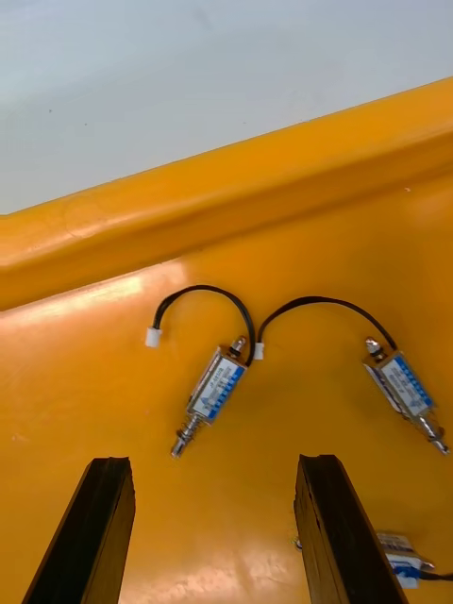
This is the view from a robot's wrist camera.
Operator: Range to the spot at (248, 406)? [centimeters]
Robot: About 17.2 centimeters.
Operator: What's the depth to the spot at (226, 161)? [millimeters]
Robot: About 103 millimeters.
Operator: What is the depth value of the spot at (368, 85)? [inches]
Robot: About 6.7 inches.
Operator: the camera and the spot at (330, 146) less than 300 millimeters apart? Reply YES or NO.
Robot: YES.
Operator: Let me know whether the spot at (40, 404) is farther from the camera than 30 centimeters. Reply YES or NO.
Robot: NO.
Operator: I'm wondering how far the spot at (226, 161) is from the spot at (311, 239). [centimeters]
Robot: About 8.0 centimeters.
